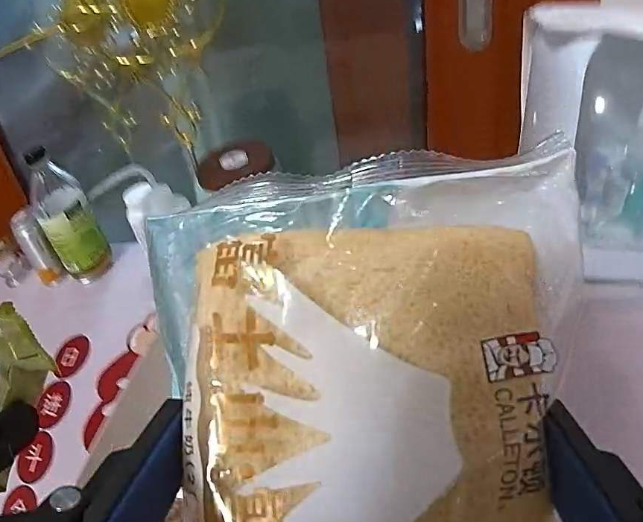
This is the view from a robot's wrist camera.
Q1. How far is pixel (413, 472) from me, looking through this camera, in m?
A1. 0.086 m.

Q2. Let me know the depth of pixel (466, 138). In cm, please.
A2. 49.5 cm.

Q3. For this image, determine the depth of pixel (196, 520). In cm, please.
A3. 8.9 cm.

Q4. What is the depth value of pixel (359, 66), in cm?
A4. 47.3 cm.

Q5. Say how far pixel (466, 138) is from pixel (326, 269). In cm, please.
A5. 44.8 cm.

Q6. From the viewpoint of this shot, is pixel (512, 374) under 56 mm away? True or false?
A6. False.

